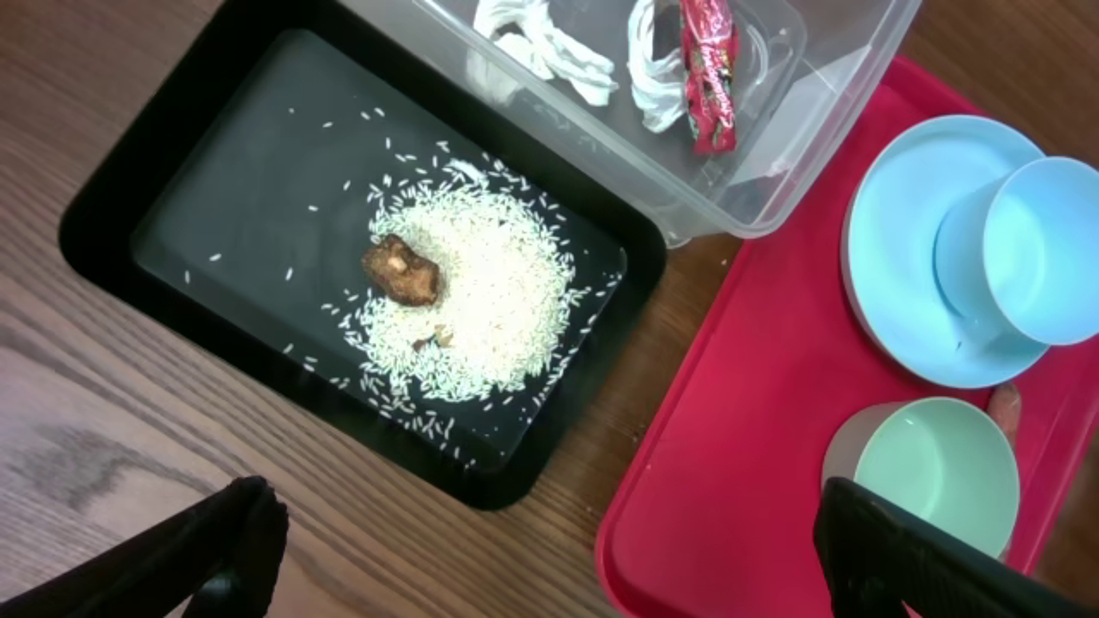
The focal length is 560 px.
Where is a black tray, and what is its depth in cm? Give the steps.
Position in the image: (224, 162)
Edges: (154, 100), (588, 398)
Span in the image = sqrt((588 - 154)^2 + (398 - 100)^2) = 526 px
Real span ≈ 27.6 cm
Distance = focal length * real span / span in the image = 560 * 27.6 / 526 = 29.4 cm
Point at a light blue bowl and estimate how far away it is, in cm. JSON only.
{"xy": [1017, 246], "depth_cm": 39.3}
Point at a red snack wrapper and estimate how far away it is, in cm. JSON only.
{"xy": [711, 36], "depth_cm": 32.6}
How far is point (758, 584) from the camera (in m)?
0.366
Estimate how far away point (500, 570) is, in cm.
33.9
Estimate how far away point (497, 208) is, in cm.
33.6
